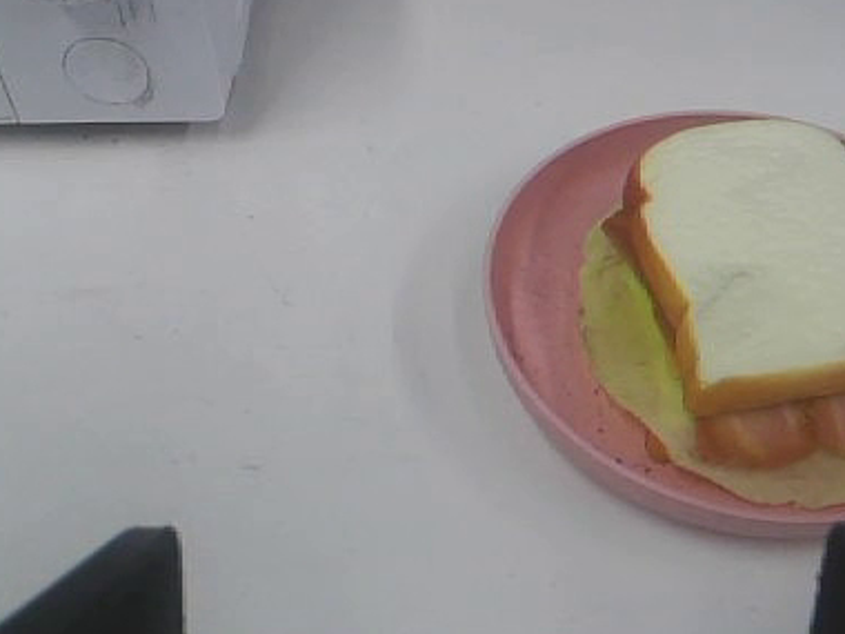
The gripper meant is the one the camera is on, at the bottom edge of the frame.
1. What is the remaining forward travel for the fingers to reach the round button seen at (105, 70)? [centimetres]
39.3 cm
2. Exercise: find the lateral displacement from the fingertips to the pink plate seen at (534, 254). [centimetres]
right 2.1 cm
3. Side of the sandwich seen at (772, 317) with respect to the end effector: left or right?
right
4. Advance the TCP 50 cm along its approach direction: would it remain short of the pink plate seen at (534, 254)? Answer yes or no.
no
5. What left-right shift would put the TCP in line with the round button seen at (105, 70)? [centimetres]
left 16.4 cm
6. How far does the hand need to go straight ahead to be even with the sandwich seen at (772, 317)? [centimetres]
26.9 cm
